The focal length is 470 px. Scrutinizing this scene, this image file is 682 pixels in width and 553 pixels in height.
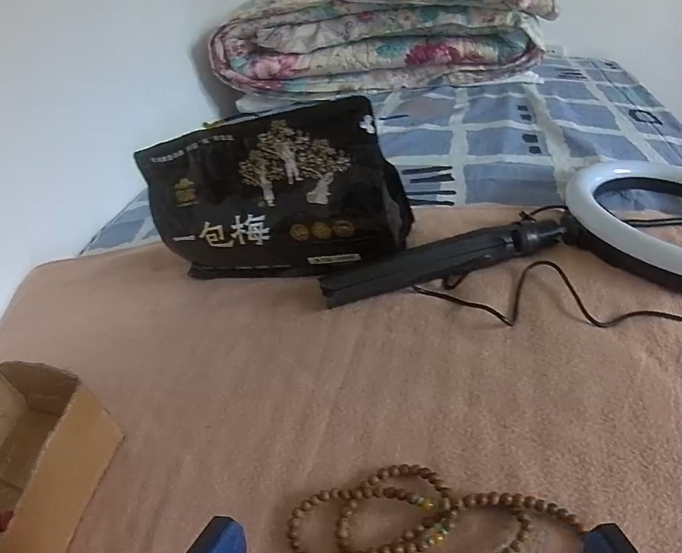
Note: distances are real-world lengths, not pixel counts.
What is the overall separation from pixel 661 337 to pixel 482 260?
0.155 metres

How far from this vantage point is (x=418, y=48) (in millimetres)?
916

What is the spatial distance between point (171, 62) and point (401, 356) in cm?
93.5

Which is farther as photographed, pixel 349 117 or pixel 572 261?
pixel 572 261

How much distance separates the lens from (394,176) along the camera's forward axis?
0.368m

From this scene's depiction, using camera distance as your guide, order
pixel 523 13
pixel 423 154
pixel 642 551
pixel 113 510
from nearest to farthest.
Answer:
1. pixel 642 551
2. pixel 113 510
3. pixel 423 154
4. pixel 523 13

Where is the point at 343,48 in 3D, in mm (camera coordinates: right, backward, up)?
(-12, -951, 513)

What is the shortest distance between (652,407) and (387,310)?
20.7 centimetres

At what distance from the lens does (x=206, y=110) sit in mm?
1065

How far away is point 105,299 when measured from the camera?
503 millimetres

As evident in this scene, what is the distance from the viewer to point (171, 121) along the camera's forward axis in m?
0.948

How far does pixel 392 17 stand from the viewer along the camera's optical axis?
88.5 centimetres

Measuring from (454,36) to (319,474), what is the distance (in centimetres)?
93.5

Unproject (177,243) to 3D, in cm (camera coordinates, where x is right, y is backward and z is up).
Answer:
(-16.1, -44.4, 3.9)

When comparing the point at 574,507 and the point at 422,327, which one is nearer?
the point at 574,507

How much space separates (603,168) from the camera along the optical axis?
0.457m

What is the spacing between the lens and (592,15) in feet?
3.623

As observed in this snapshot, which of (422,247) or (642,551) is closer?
(642,551)

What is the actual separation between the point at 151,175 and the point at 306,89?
0.685 metres

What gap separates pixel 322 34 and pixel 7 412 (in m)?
0.911

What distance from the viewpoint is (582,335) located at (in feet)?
0.971

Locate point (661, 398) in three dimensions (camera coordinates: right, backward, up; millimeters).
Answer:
(201, -237, -67)

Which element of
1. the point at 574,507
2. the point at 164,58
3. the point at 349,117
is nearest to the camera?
the point at 574,507
